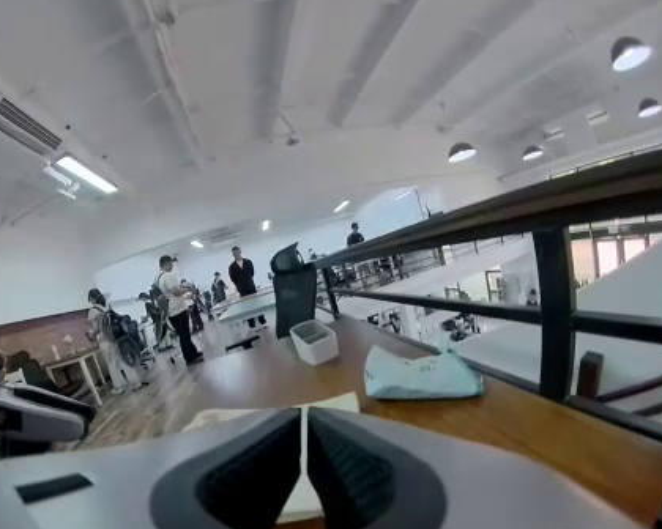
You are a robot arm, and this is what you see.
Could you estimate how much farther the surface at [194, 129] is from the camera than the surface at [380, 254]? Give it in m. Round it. 2.0 m
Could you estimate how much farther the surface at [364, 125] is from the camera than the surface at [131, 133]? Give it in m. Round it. 2.2 m
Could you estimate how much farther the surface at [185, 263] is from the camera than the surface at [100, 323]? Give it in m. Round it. 1.5 m
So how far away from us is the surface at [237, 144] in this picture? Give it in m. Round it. 3.9 m
